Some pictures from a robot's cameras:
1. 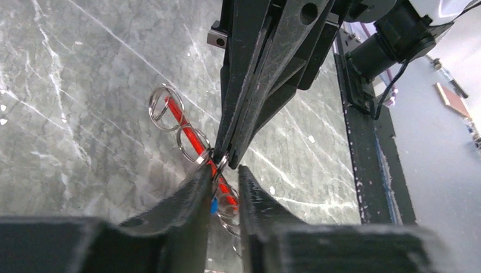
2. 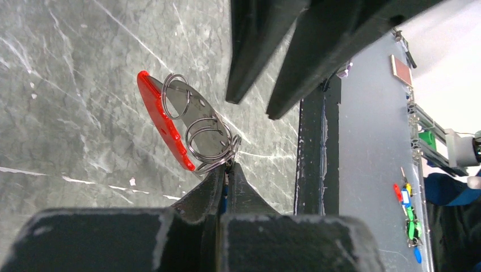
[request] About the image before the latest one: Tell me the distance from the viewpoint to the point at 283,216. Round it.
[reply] The point at 283,216 sits 8 centimetres from the camera.
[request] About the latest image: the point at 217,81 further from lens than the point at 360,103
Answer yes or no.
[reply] No.
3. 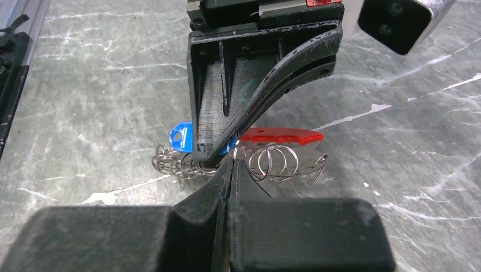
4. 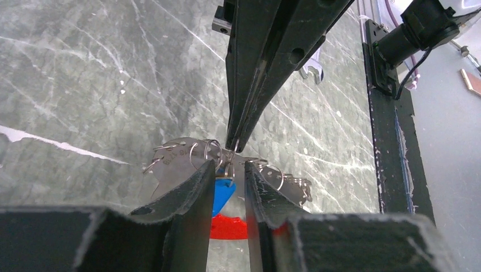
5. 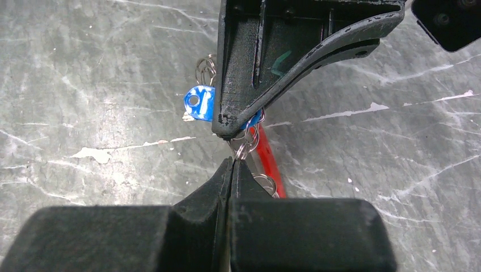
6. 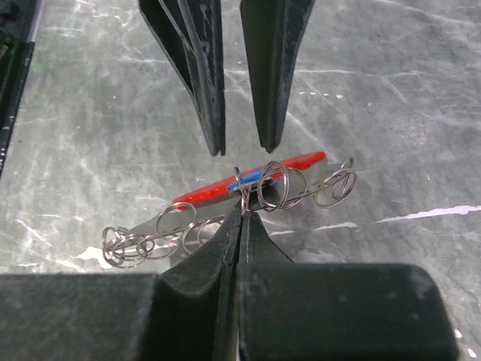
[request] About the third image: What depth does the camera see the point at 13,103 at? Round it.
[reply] From where the picture was taken, the point at 13,103 is about 32 centimetres away.
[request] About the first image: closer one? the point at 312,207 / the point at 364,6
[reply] Of the point at 312,207 and the point at 364,6, the shallower in depth is the point at 364,6.
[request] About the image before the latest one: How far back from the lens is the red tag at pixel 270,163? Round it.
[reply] Relative to the camera, the red tag at pixel 270,163 sits at a depth of 24 centimetres.
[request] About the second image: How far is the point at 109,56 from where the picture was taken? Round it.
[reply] The distance between the camera and the point at 109,56 comes out to 27 centimetres.
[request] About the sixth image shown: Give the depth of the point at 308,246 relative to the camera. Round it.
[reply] From where the picture was taken, the point at 308,246 is about 22 centimetres away.
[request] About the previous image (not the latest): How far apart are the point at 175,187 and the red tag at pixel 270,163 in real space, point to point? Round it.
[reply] From the point at 175,187 to the red tag at pixel 270,163 it is 9 centimetres.
